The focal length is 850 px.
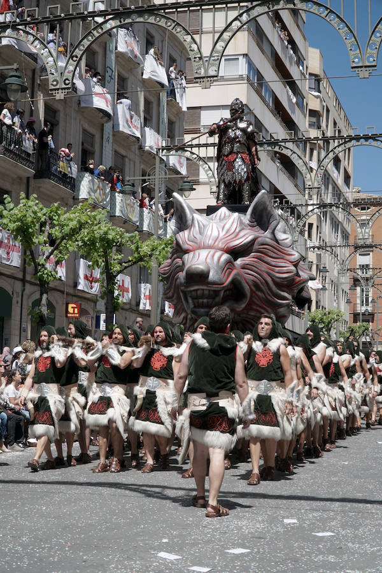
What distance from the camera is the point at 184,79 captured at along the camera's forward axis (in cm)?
3694

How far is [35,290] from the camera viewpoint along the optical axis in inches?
1016

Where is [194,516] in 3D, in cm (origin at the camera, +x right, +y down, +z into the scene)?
(3, 184, 677)

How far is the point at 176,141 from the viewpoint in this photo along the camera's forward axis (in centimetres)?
3275

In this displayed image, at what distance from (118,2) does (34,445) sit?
2322cm

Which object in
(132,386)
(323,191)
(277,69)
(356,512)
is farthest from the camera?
(323,191)

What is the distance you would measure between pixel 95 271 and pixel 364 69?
20.4 m

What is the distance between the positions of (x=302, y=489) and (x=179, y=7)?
18.7 ft

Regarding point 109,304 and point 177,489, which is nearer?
point 177,489

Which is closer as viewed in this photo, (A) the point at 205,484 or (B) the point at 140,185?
(A) the point at 205,484

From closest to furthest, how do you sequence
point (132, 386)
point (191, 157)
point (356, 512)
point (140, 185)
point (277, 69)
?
point (356, 512) < point (132, 386) < point (191, 157) < point (140, 185) < point (277, 69)

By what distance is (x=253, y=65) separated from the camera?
44.1 m

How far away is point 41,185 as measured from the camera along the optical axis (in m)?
25.6

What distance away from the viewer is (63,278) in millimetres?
26500

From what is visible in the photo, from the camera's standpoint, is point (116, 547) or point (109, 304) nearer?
point (116, 547)

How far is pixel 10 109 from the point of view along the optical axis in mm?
22750

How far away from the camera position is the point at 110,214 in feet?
99.3

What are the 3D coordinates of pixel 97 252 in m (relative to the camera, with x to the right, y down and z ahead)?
(-2.30, -0.84, 20.84)

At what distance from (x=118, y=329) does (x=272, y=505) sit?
3.63 metres

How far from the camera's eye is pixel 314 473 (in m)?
9.70

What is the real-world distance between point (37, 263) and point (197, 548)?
14.1 m

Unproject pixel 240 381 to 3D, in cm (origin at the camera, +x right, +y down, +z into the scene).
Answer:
(42, 80, 713)

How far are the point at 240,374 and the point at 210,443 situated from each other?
2.10 ft
